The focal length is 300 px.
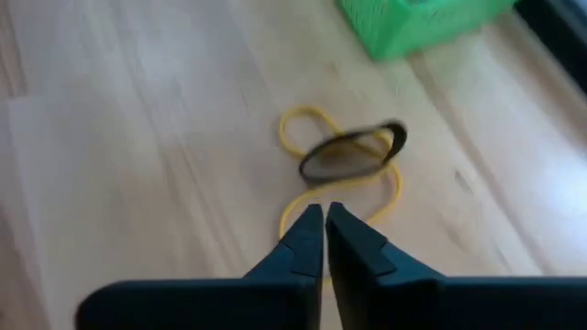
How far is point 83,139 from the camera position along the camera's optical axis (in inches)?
6.14

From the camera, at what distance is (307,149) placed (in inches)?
6.44

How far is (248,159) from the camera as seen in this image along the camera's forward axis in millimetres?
159

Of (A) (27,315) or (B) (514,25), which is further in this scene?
(B) (514,25)

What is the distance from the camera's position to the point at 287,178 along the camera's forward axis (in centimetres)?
15.8

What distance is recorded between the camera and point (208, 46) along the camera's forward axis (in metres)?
0.180

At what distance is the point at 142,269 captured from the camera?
13.8 cm

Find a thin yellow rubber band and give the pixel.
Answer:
[316,196]

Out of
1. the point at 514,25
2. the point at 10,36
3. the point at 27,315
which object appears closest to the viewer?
the point at 27,315

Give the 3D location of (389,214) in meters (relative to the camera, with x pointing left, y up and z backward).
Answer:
(-0.047, -0.026, -0.155)

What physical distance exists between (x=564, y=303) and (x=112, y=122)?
0.186 meters

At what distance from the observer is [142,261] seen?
0.140 metres

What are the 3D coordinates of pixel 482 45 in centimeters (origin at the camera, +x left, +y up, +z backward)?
(-12.2, 7.9, -19.5)

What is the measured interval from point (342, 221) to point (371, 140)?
0.091 metres

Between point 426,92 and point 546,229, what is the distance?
0.099 metres

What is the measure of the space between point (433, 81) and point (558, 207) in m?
0.099

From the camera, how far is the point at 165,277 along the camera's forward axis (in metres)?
0.138

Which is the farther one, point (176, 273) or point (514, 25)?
point (514, 25)
